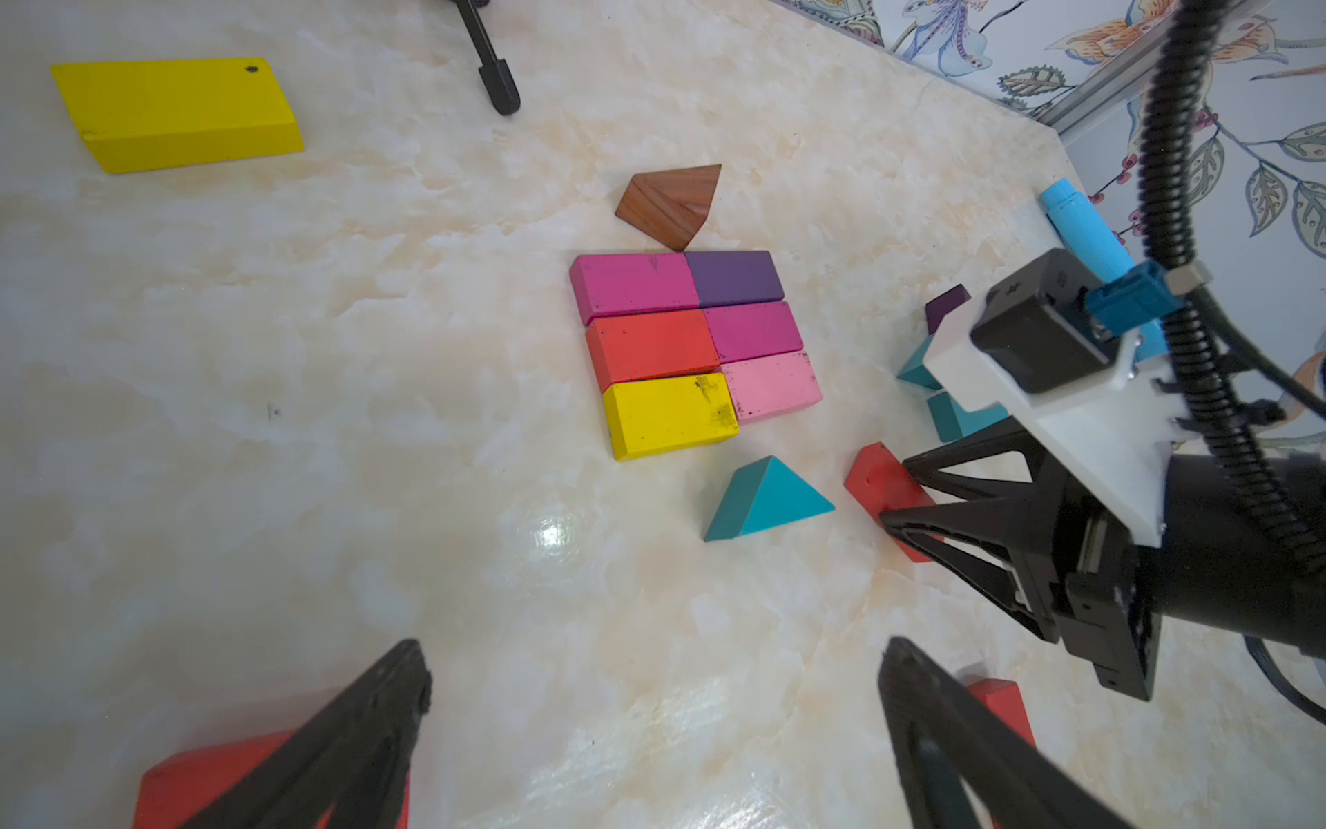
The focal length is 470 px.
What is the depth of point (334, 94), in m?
0.205
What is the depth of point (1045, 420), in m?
0.143
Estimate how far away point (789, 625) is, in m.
0.218
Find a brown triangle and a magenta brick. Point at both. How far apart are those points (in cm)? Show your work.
Brown triangle: pixel (665, 199), depth ≈ 23.3 cm
Magenta brick: pixel (619, 283), depth ≈ 22.0 cm
Offset across the image ≈ 4.8 cm
Depth offset = 23.3 − 22.0 = 1.3 cm
Distance = √(offset across the image² + depth offset²) = √(4.8² + 1.3²) = 5.0 cm
